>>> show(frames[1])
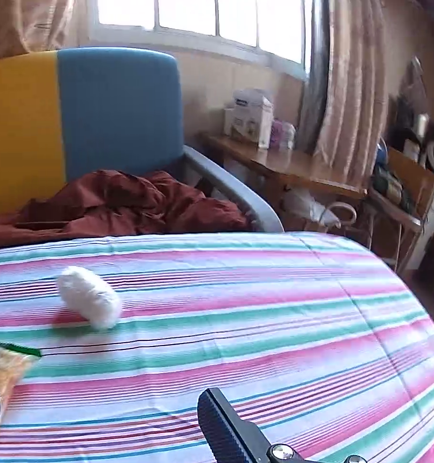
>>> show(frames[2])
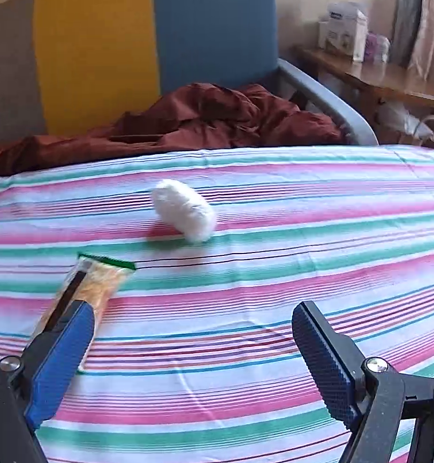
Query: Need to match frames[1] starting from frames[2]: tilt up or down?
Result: up
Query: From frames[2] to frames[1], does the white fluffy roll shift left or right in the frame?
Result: left
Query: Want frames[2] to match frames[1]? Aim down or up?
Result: up
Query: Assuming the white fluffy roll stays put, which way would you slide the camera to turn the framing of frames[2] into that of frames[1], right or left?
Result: right
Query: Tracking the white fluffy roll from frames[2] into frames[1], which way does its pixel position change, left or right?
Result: left
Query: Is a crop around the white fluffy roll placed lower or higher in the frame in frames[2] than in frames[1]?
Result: higher
